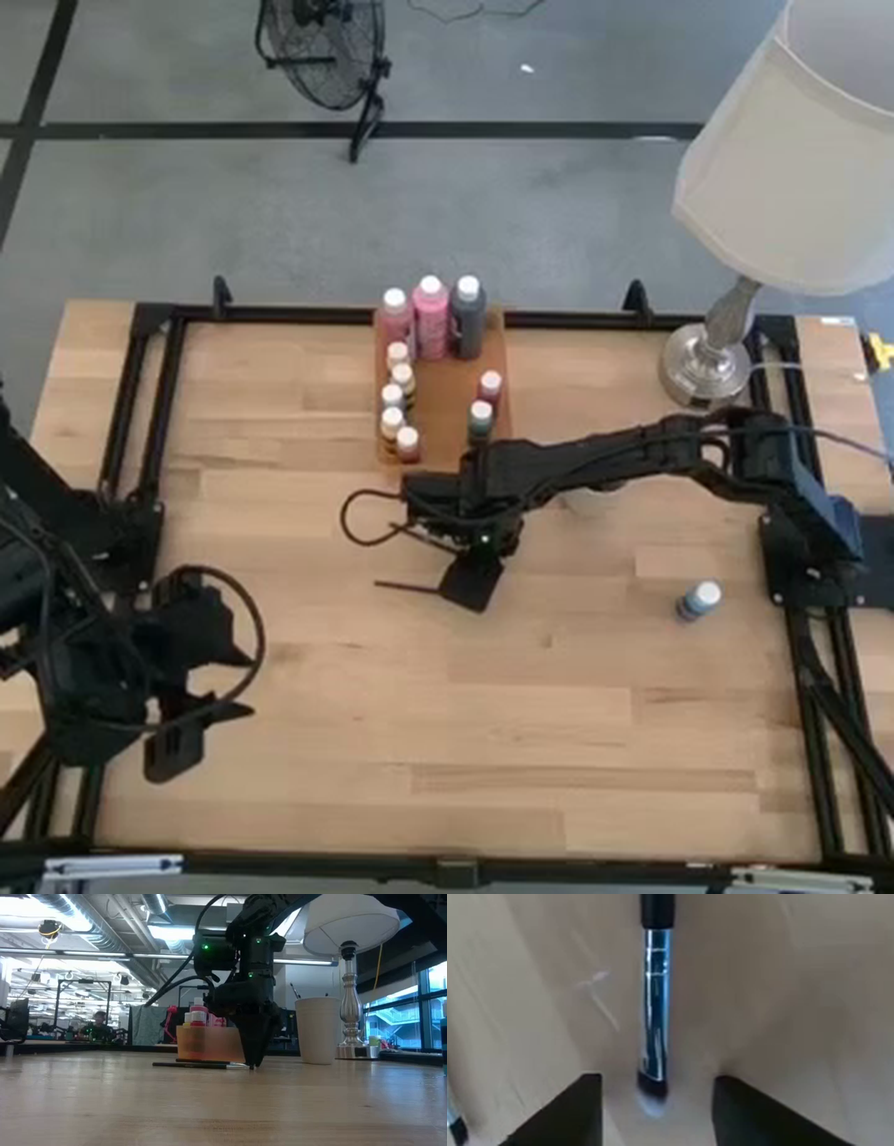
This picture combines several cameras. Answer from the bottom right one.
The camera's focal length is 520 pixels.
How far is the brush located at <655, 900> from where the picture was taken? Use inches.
Maybe 3.3 inches.
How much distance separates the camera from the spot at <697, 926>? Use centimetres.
The depth is 8.9 centimetres.
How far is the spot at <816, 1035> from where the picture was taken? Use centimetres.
It's 9.6 centimetres away.
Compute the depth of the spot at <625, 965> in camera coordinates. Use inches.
Estimated at 3.6 inches.
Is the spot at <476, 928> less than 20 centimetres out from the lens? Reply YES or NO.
YES
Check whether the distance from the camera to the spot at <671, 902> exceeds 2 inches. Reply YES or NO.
YES
